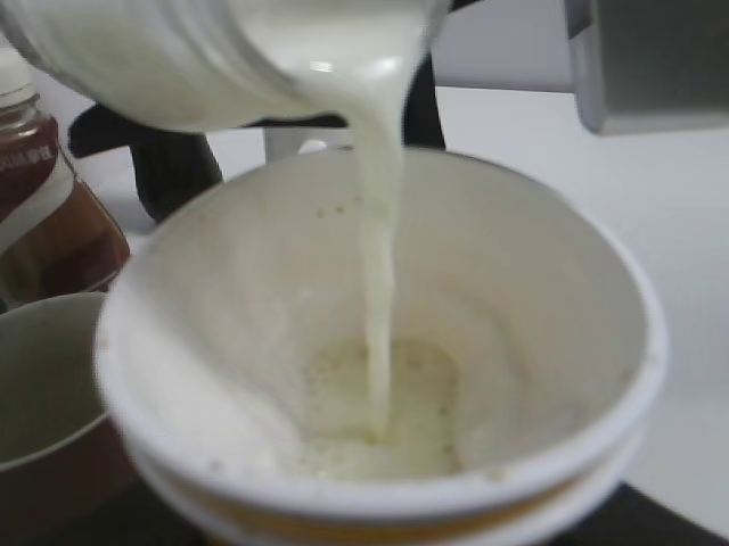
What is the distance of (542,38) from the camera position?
584 mm

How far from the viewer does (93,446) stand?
160 mm

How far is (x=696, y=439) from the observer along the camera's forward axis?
23.3cm

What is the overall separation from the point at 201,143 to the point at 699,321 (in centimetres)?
33.9

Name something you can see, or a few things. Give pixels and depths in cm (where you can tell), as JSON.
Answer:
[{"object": "dark red mug", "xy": [47, 398], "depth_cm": 21.5}, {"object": "brown coffee bottle", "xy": [47, 215], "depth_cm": 23.9}, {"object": "stream", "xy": [379, 262]}]

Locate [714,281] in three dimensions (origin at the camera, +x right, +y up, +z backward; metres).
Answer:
(0.196, -0.015, -0.316)

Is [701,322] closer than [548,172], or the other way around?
[701,322]

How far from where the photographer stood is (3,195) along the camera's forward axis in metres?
0.232

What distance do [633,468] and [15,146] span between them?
0.275m

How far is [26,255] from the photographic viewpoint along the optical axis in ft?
0.801

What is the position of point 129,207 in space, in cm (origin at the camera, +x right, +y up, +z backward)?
(-18.5, 3.7, -44.3)

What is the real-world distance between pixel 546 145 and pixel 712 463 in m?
0.314

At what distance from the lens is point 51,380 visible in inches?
8.49

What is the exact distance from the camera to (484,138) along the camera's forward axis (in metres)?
0.508

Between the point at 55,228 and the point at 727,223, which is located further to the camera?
the point at 727,223

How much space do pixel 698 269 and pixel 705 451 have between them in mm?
132

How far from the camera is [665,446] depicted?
0.751 ft

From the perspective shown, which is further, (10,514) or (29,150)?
(29,150)
